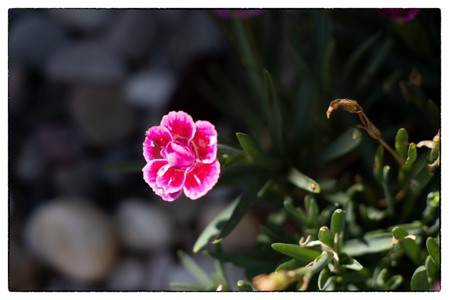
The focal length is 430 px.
Input: open gripper how much for the dianthus bloom located at (181, 157) (inches)? Just the number.
Output: 1.2
Input: What is the direct line distance between the dianthus bloom located at (181, 157) and the green leaf located at (273, 112) (inches)? Just the number.
Output: 2.4
Input: Which of the green leaf located at (273, 112) and the dianthus bloom located at (181, 157) is at the greater distance from the camera?
Output: green leaf
Input: Figure out the length of the flower petal located at (204, 142). Give it in inches. Just the number.
Output: 0.6
Input: How wide should I open the fingers to get around the narrow pointed leaf located at (239, 210) (inches)? Just the number.
Output: 0.2
Input: Tell me how far it is between the narrow pointed leaf located at (239, 210) and the flower petal located at (204, 142). Give it in inches. Just the number.
Output: 1.8
Input: Which sits further from the lens, the narrow pointed leaf located at (239, 210) or the flower petal located at (204, 142)?
Output: narrow pointed leaf
